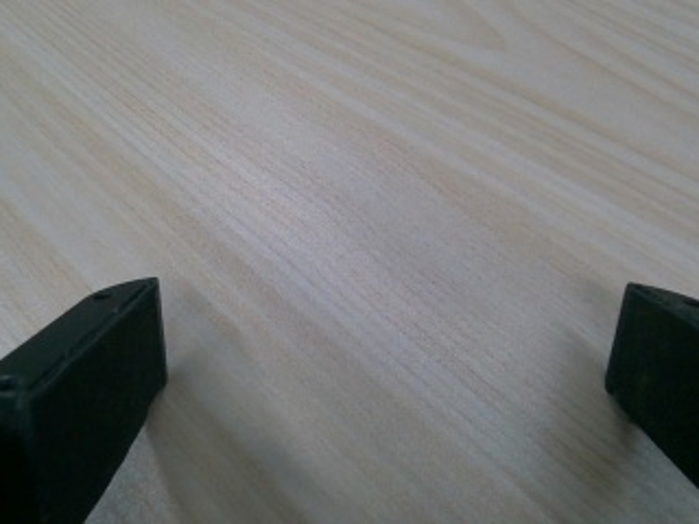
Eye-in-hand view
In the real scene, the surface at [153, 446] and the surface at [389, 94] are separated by 10.7 cm, point to point.
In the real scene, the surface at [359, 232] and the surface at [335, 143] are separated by 2.8 cm, point to point.
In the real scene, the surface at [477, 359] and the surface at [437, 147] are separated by 5.7 cm, point to point.
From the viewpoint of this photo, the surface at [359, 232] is 11.4 cm away.
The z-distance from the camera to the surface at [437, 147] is 12.7 cm.
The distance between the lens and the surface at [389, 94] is 13.5 cm.
